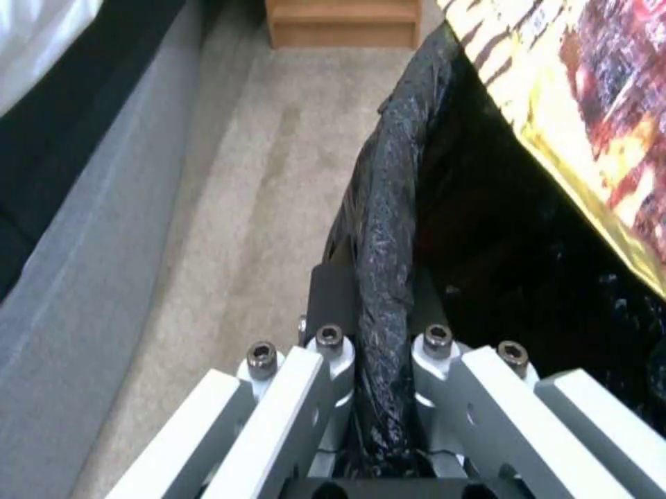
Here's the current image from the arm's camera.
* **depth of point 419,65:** 5 inches
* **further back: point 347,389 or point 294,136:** Point 294,136
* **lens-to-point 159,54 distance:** 24 inches
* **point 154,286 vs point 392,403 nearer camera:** Point 392,403
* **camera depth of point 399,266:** 4 inches
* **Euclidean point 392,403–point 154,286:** 23 inches
